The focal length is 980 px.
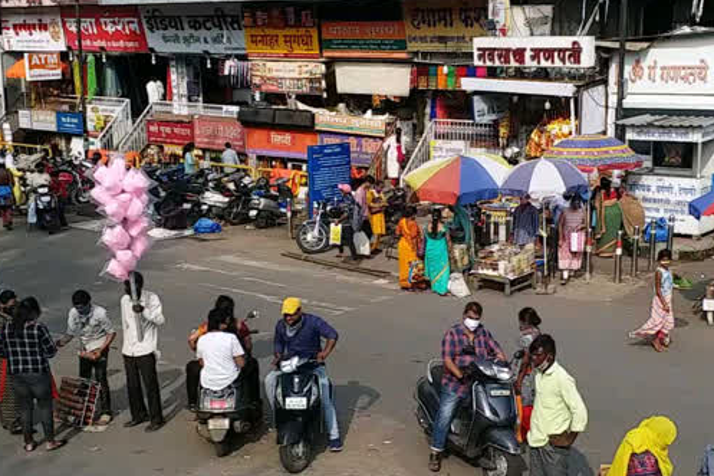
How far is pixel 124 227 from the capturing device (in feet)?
33.5

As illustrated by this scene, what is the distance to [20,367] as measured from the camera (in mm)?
9382

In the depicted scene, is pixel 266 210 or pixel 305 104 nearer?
pixel 266 210

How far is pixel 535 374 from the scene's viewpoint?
718cm

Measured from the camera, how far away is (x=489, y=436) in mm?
8271

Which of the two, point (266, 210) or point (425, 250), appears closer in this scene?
point (425, 250)

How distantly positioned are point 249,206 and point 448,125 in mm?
5266

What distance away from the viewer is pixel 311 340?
9.03 metres

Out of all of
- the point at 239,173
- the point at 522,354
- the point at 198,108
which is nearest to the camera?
the point at 522,354

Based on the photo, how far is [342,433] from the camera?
32.4 feet

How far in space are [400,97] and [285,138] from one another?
3.41 metres

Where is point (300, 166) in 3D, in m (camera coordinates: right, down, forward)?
(-1.49, -1.91, 26.20)

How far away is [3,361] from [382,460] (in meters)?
3.81

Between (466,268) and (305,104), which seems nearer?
(466,268)

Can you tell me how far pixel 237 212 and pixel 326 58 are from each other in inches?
256

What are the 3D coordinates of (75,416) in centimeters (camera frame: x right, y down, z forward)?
(-291, 184, 1019)

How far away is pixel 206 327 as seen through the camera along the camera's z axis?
9537mm

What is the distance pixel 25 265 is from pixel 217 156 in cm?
1035

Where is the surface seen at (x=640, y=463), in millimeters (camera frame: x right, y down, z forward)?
(1768, 1409, 6017)

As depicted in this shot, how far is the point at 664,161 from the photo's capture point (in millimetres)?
19338

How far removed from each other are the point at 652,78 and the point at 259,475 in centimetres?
1409

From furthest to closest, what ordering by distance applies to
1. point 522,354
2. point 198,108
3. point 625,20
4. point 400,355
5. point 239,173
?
point 198,108 > point 239,173 > point 625,20 > point 400,355 > point 522,354

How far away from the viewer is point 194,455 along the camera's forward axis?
948 centimetres
